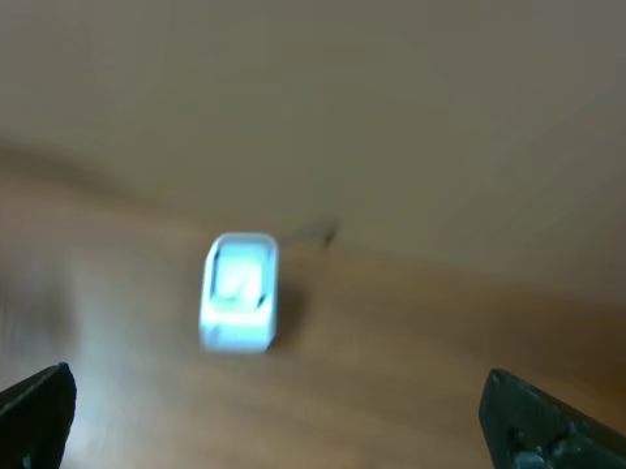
Input: Which is the more distant of the surface at (145, 275) and the surface at (386, 450)?
Options: the surface at (145, 275) | the surface at (386, 450)
Output: the surface at (145, 275)
Input: Judging by depth only, is the surface at (7, 171) nearer to the viewer than the surface at (591, 80)?
Options: No | Yes
Output: No
Input: Give me the range from the camera to the surface at (205, 91).
Options: 36 inches | 20 inches
Output: 20 inches
Input: Let me know the depth of the surface at (278, 28).
Options: 17 inches | 37 inches
Output: 17 inches
Input: How far does the camera sit from the surface at (181, 387)?
Options: 34 inches | 21 inches
Output: 21 inches
